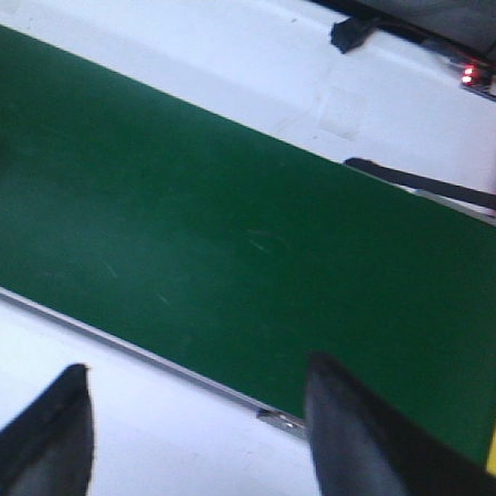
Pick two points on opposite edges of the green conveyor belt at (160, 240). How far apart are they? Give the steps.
Physical size: about 14.4 cm
Endpoints: (121, 337), (211, 114)
Apparent size = sqrt((211 - 121)^2 + (337 - 114)^2) = 240 px
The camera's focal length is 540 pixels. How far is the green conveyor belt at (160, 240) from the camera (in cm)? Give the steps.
Depth = focal length * physical size / apparent size = 540 * 14.4 / 240 = 32.4 cm
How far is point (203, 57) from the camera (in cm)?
42.0
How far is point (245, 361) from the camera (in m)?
0.291
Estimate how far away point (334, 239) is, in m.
0.313
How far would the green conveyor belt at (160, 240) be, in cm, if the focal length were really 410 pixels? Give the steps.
Depth = focal length * physical size / apparent size = 410 * 14.4 / 240 = 24.6 cm
